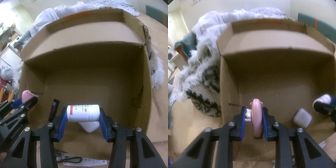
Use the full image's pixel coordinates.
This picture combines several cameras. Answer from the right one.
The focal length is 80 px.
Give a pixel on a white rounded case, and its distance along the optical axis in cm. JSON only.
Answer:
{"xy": [302, 119], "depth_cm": 16.0}

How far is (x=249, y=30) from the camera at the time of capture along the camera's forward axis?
23.5 cm

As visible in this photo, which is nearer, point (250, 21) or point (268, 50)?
point (268, 50)

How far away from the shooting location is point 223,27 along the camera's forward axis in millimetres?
321

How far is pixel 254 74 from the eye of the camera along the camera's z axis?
21.8 cm

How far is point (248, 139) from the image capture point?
17.1cm

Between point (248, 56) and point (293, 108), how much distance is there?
17.4 cm

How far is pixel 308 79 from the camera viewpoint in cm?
20.9

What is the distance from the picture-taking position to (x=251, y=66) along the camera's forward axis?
0.575ft

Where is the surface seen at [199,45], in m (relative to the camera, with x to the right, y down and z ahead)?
(-0.155, -0.116, 0.175)

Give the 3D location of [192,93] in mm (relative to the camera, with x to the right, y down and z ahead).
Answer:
(-173, 24, 182)

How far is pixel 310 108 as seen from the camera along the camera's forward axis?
0.18 meters

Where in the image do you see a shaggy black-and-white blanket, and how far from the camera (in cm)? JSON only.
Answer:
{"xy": [203, 82], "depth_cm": 19.0}

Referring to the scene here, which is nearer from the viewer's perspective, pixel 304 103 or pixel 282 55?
pixel 282 55

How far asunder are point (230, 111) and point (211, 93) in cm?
8.9

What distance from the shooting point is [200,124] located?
0.20m

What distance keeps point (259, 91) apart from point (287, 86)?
8.0 cm

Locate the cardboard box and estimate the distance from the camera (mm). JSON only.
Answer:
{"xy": [280, 80], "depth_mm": 216}

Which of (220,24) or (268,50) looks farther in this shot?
(220,24)

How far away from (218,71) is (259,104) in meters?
0.15
